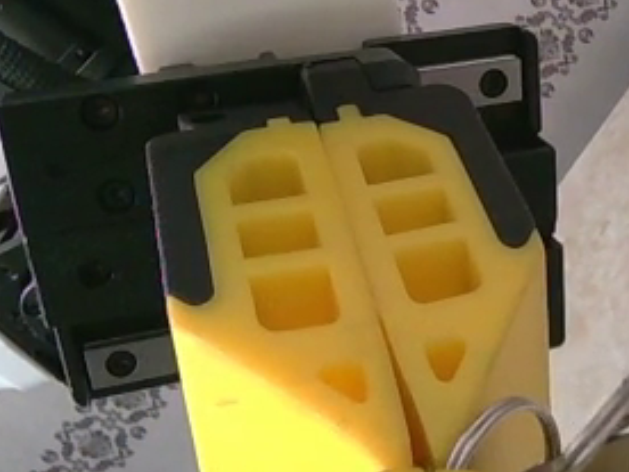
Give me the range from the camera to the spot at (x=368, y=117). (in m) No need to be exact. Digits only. 0.14
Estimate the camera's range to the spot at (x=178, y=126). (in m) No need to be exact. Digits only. 0.16
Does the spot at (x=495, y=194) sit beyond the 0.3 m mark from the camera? no
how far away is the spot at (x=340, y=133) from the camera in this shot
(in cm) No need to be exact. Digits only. 14
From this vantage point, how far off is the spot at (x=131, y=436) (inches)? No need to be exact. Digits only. 35
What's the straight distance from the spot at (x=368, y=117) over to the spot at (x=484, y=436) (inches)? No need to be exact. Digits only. 2
